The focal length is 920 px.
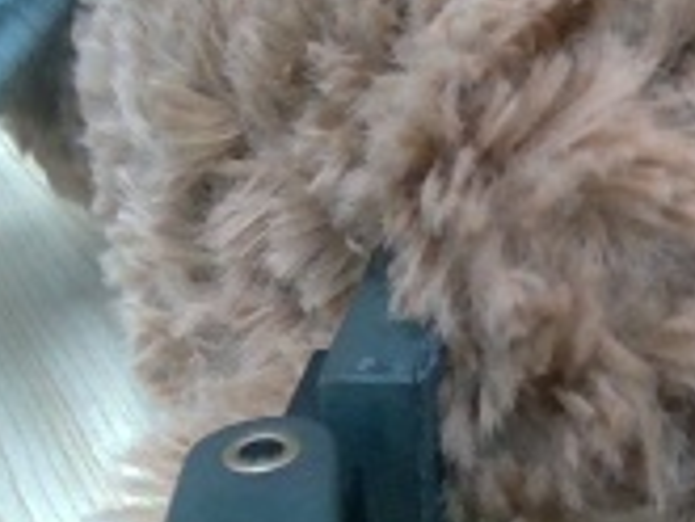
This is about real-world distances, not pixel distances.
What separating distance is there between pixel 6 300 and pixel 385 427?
0.225 metres

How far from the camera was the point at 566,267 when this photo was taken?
7.3 centimetres

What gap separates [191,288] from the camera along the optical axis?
4.32 inches

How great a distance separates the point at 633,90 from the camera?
7.4cm

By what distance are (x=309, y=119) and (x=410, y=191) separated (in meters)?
0.015

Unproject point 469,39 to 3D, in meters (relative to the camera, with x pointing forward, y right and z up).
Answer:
(0.078, 0.011, 0.019)

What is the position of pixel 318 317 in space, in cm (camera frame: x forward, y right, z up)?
(9.6, -0.3, -0.6)

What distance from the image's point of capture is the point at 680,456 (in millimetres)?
72

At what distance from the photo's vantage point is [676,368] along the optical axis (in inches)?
2.75

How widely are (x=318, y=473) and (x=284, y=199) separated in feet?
0.118

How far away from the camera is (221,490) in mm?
67

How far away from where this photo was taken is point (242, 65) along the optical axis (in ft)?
0.319

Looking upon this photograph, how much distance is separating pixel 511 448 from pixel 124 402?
16.4 cm

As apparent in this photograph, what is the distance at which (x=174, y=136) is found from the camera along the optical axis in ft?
0.351

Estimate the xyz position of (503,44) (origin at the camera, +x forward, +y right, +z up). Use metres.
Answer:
(0.077, 0.013, 0.018)

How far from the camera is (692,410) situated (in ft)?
0.236

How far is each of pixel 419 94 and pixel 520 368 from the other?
0.084ft

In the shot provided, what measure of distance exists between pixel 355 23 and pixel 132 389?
6.22 inches
